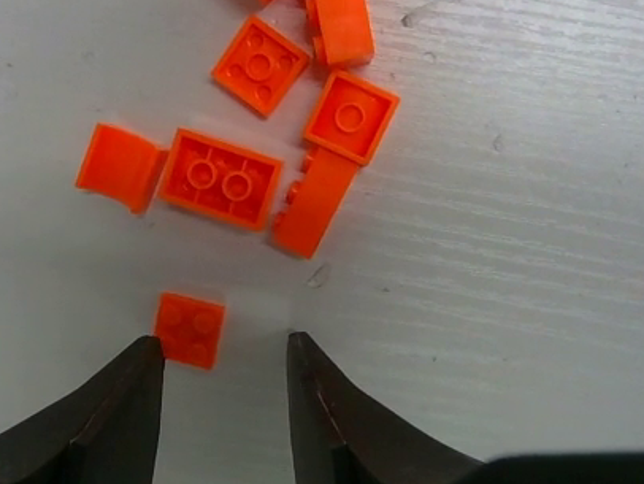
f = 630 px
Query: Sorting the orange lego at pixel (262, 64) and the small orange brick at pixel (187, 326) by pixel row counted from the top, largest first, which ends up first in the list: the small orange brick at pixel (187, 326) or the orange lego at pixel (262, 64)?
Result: The small orange brick
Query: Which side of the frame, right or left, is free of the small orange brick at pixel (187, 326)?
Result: Right
